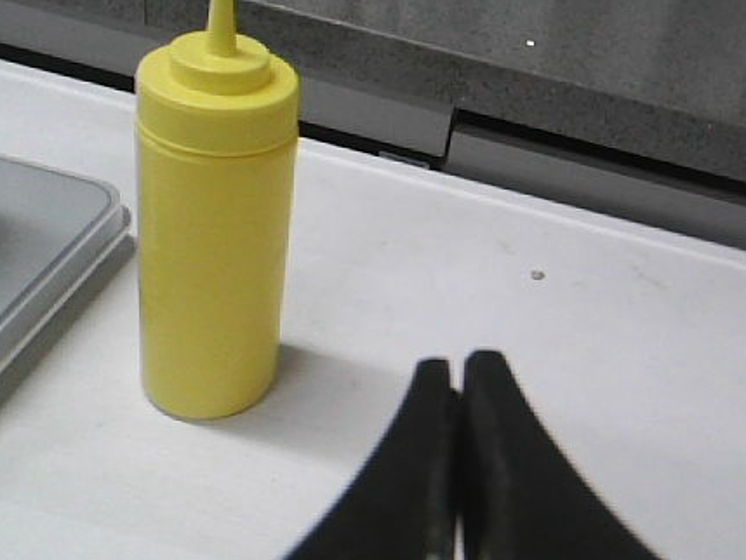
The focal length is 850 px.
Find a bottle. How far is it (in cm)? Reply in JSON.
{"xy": [214, 93], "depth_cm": 31.9}
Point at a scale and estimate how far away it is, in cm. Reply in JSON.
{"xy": [44, 225], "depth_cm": 43.1}
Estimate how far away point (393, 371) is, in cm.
44.3
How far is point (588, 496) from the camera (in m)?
0.079
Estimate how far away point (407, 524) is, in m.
0.074
